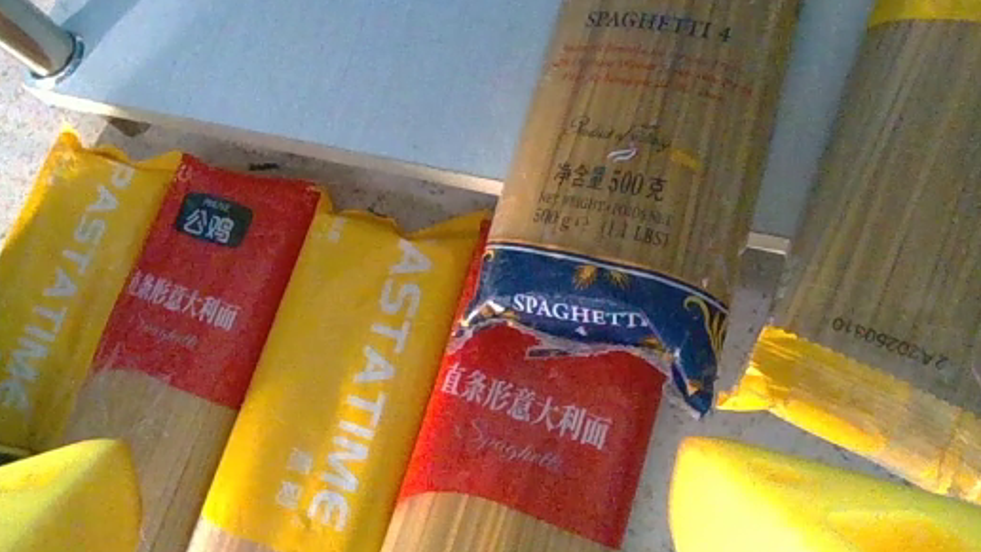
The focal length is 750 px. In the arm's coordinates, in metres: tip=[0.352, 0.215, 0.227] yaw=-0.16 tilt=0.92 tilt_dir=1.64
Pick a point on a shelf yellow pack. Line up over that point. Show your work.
Shelf yellow pack: at (902, 118)
Spot straight below the gripper: (552, 513)
Gap right in the image ≈ 0.115 m
Gap up in the image ≈ 0.101 m
Image right, in the arm's axes = (cos(yaw), sin(yaw)) = (cos(-0.16), sin(-0.16)) = (0.987, -0.159)
Image up, in the arm's axes = (-sin(yaw), cos(yaw)) = (0.159, 0.987)
Move = gap right * image right + gap up * image up = 0.115 * (0.987, -0.159) + 0.101 * (0.159, 0.987) = (0.130, 0.081) m
Goal = tip + move = (0.352, 0.215) + (0.130, 0.081) = (0.482, 0.296) m
Length of the move = sqrt(0.130^2 + 0.081^2) = 0.153 m
Already lined up (within 0.02 m)? 0.153 >= 0.02, so no
